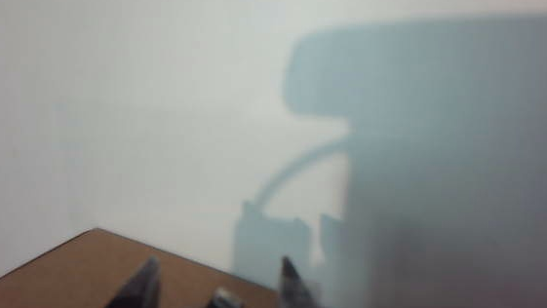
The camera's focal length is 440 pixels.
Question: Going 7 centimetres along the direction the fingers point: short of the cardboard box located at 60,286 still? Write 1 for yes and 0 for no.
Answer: 0

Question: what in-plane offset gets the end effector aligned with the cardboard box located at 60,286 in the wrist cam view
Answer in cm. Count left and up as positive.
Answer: +5.9, -5.0

